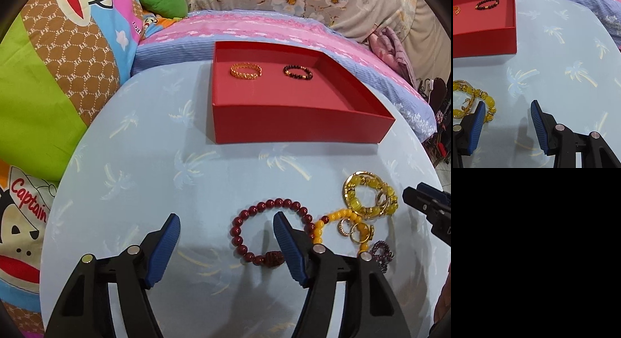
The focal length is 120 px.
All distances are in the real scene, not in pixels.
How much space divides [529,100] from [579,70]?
0.09m

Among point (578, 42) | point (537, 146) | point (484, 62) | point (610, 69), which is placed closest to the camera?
point (537, 146)

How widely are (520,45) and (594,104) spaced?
146mm

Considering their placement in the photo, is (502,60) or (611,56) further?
(611,56)

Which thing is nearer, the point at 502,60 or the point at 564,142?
the point at 564,142

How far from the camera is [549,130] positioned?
0.274 ft

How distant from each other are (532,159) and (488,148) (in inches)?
1.97

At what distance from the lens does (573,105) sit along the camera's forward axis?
15.6 centimetres

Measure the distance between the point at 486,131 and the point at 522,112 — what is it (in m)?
0.05

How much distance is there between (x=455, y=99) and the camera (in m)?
0.14

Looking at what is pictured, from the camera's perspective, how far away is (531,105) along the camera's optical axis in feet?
0.42

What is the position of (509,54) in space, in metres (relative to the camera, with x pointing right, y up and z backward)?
(-0.042, 0.046, -0.183)

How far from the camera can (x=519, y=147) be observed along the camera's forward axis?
4.93 inches

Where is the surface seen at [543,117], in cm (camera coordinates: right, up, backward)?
(0.6, -2.6, -9.6)

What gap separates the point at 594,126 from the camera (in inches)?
5.71

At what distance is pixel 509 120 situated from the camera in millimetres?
138

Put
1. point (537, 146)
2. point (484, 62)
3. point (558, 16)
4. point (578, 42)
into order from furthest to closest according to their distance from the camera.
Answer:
point (558, 16)
point (578, 42)
point (484, 62)
point (537, 146)

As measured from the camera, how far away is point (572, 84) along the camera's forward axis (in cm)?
17.0

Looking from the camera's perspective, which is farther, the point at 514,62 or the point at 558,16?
the point at 558,16

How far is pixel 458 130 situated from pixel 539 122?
0.06 metres

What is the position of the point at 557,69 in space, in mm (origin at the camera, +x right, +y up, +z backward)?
(31, 20, -179)

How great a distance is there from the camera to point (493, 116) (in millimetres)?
137

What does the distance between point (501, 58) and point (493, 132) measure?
0.11 meters
